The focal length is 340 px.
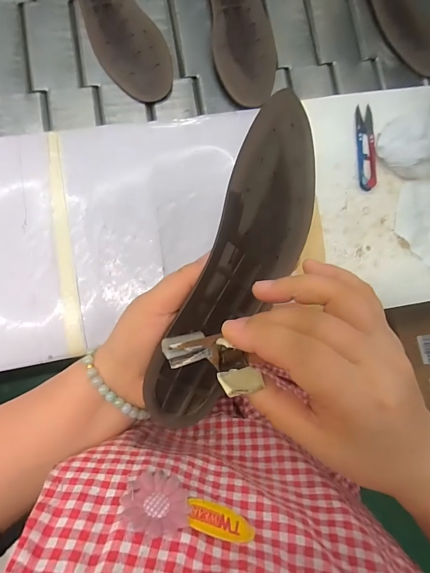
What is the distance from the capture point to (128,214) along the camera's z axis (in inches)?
14.74

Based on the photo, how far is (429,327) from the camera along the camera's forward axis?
58.9 centimetres

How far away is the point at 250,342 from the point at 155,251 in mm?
220

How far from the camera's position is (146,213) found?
375 millimetres

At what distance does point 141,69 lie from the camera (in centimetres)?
44.1

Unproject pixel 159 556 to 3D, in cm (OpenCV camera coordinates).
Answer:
(-2.8, 13.7, 17.5)

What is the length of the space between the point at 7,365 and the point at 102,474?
20.4cm

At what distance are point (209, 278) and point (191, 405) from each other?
3.72 inches

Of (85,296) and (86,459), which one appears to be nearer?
(86,459)

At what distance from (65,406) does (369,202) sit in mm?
368

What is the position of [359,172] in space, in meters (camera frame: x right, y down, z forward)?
(0.165, -0.130, 0.394)

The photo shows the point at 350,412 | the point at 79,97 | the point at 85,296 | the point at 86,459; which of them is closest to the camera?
the point at 350,412

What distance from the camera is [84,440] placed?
0.815 ft

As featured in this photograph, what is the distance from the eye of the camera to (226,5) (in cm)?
45.8

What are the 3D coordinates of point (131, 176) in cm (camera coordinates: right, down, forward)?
(-9.2, -12.2, 38.1)

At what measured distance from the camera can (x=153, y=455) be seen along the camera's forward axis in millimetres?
230

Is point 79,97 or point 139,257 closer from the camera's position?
point 139,257

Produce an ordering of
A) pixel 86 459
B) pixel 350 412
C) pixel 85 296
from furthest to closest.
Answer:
1. pixel 85 296
2. pixel 86 459
3. pixel 350 412

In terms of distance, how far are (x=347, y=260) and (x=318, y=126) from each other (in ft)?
0.536

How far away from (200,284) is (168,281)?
0.023 m

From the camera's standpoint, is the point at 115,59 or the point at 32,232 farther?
the point at 115,59

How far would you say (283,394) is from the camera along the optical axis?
0.657 ft

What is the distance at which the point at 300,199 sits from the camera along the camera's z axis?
0.883 ft
